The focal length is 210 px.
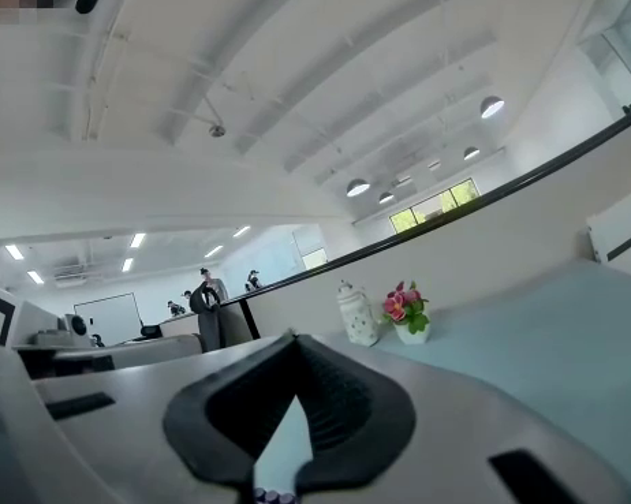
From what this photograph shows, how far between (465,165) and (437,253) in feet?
19.919

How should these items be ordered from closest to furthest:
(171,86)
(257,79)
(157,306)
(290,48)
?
(171,86) < (290,48) < (257,79) < (157,306)

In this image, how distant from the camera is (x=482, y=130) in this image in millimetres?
4043

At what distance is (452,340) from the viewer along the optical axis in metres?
0.391

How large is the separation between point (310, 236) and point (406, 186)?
316.2cm

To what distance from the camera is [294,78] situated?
249.0 centimetres

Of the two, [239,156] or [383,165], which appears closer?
[239,156]

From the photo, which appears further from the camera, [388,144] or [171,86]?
[388,144]

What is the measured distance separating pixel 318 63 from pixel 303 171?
2644mm

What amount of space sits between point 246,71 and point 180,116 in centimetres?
111.8

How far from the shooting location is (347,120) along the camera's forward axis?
375.9cm

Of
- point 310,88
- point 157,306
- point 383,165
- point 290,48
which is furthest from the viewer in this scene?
point 383,165

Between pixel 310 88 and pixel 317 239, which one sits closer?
pixel 310 88

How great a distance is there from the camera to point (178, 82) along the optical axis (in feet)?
5.474

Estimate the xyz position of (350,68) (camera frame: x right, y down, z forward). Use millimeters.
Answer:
(616, -2901, 2545)

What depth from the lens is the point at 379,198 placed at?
19.590 feet

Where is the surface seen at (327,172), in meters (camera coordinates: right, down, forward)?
(0.326, -2.089, 5.182)

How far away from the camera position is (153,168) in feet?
7.121

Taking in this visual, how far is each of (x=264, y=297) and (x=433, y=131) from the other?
5.963m

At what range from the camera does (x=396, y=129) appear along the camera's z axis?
4.232 metres

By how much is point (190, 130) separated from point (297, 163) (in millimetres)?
2502

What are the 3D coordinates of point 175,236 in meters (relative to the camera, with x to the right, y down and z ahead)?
(-3.328, -0.300, 4.269)

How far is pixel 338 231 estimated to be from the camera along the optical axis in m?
5.673
